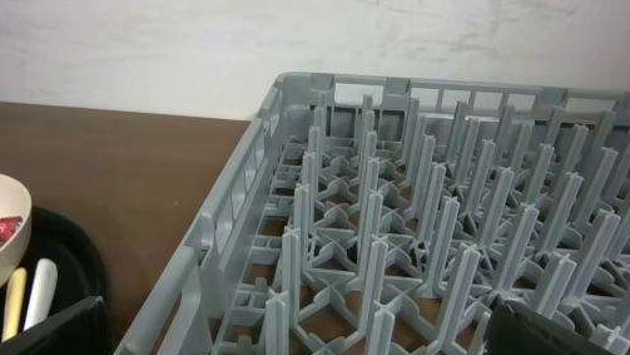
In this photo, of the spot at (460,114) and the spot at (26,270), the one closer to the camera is the spot at (26,270).
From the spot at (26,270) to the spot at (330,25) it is 44.9 cm.
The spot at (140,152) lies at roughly 53.6 cm from the camera.
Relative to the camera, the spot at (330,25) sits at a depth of 55.7 cm.
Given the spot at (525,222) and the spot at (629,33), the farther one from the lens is the spot at (629,33).
